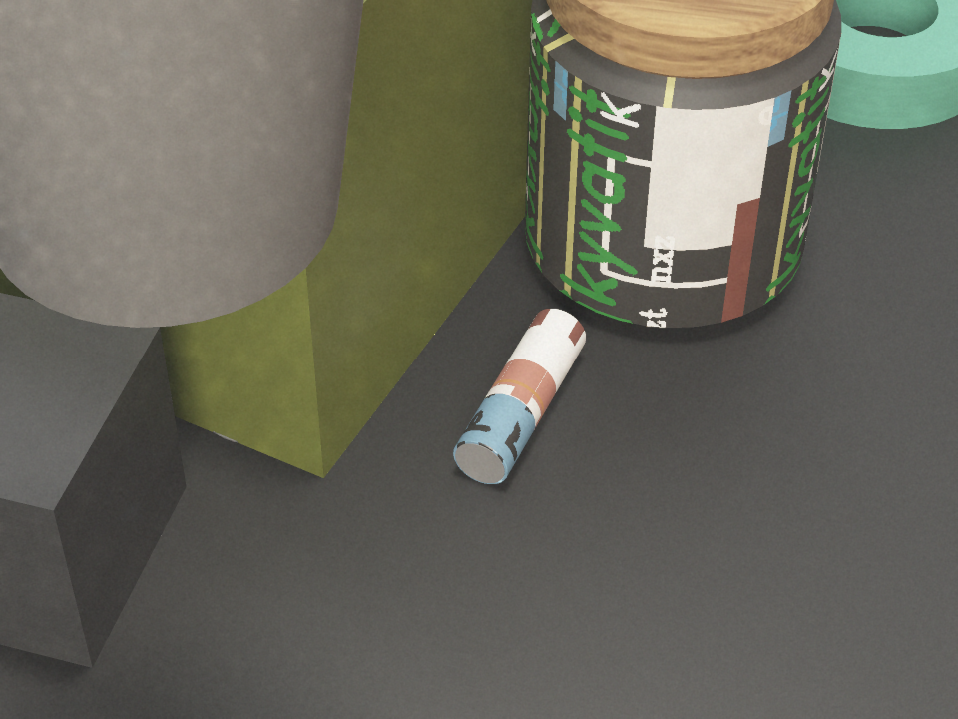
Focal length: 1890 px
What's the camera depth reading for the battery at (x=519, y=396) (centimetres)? 45.6cm
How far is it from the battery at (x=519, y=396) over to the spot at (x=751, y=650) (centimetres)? 8.3cm
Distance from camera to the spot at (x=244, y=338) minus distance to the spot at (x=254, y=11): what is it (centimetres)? 20.3cm
